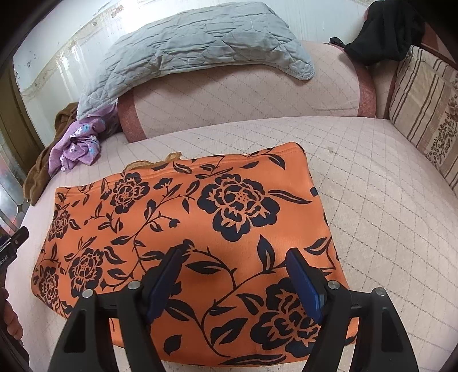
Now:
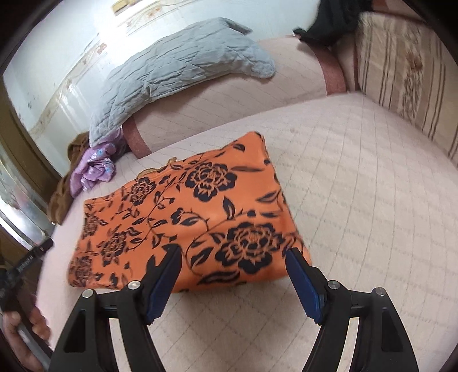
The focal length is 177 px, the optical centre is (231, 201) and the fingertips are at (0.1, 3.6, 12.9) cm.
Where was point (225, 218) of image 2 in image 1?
[261, 270]
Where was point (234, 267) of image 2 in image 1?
[280, 351]
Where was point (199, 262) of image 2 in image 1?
[225, 340]
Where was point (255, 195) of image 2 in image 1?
[301, 240]
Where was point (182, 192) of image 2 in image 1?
[192, 215]
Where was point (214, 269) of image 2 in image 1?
[249, 352]
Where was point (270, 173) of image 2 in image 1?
[319, 210]
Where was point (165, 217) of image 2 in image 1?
[161, 248]
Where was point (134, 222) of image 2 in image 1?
[115, 240]
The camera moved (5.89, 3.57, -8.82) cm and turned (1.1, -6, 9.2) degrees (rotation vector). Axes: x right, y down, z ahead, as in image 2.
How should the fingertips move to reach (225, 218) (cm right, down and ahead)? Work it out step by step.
Match in image 1: (261, 270)
Lens distortion: small
Corrected for the turn = (261, 270) rotated by (-1.1, 6, -9.2) degrees = (292, 268)
Disparity in x = 292 − 225 = 67 px
Pixels from centre = 292 − 231 = 61 px
Depth = (focal length × move right − pixels from centre × move ahead) ÷ disparity = (177 × 5.89 − 61 × (-8.82)) ÷ 67 = (1042.53 − (-538.02)) ÷ 67 = 1580.55 ÷ 67 = 23.6 cm
Right of the camera = (x − centre x) × depth ÷ focal length = (225 − 231) × 23.6 ÷ 177 = -0.8 cm
Down from the camera = (y − centre y) × depth ÷ focal length = (218 − 201) × 23.6 ÷ 177 = 2.3 cm
From the fingertips = (right, down, depth) − fingertips = (-0.8, 2.3, 23.6) − (0.1, 3.6, 12.9) = (-0.9, -1.3, 10.7) cm
Between the fingers? no
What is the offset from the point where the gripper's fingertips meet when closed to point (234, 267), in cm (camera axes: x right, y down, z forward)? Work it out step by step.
Match in image 1: (280, 351)
Lens distortion: too large to triangulate
Estimated depth ≈ 17.2 cm
Right of the camera ≈ 0.3 cm
Down from the camera ≈ 6.8 cm
From the fingertips = (right, down, depth) − fingertips = (0.3, 6.8, 17.2) − (0.1, 3.6, 12.9) = (0.2, 3.2, 4.3) cm
Between the fingers? no
